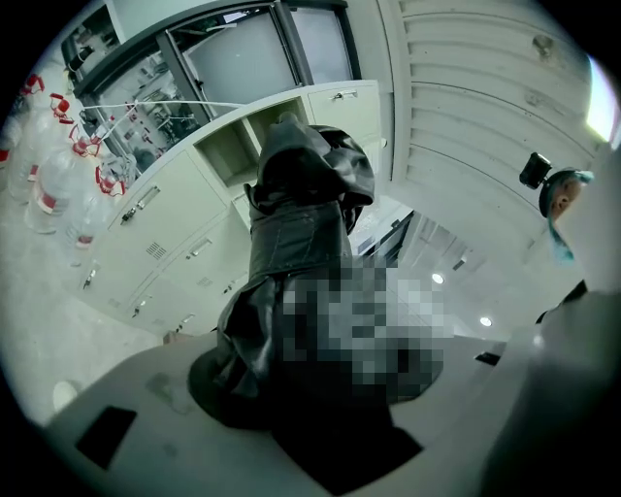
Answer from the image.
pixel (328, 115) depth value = 49.7 cm
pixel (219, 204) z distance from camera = 48.2 cm
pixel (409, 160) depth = 143.0 cm
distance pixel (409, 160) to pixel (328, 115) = 153.9 cm
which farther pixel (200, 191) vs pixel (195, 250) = Pixel (195, 250)
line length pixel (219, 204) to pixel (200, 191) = 8.4 cm
